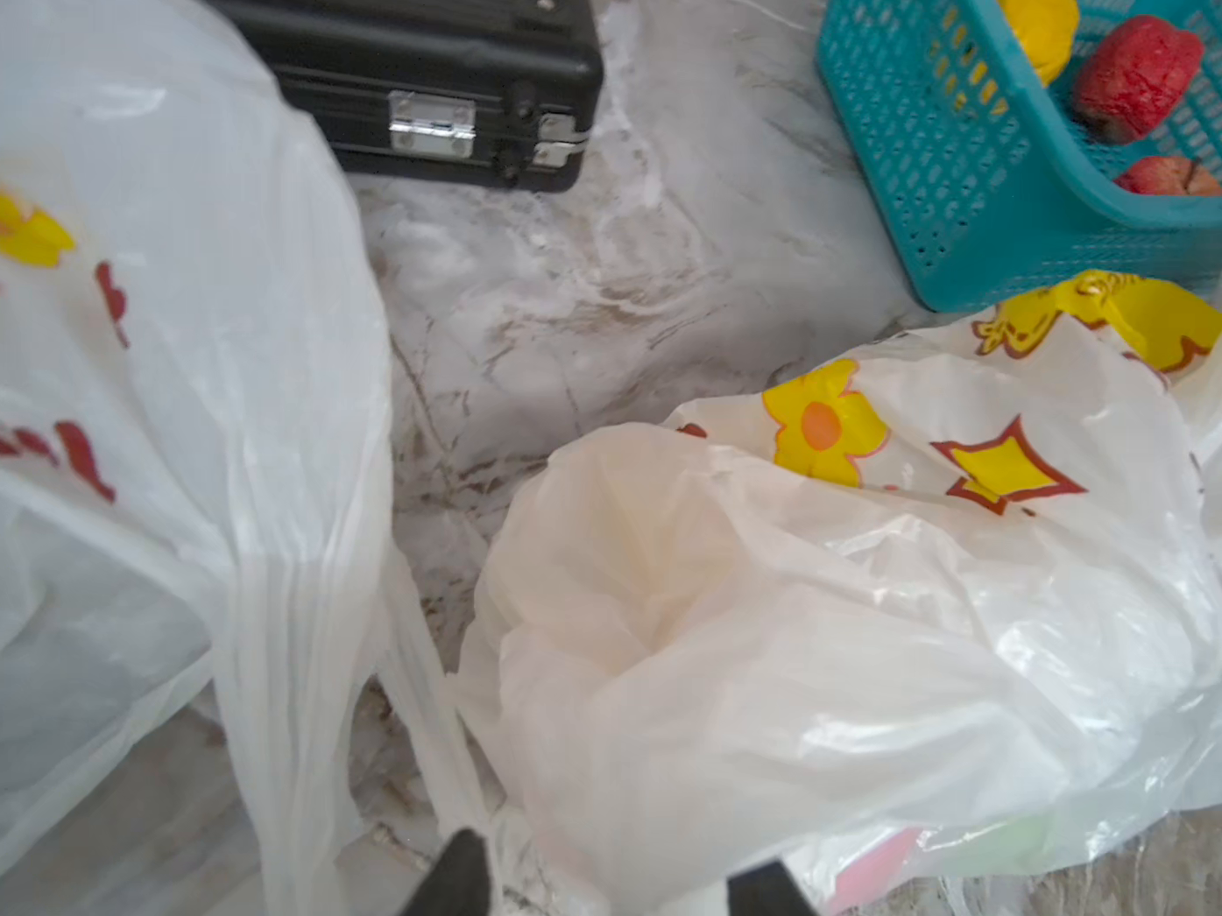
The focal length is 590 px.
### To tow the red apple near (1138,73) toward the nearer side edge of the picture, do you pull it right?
Yes

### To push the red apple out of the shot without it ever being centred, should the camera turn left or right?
Left

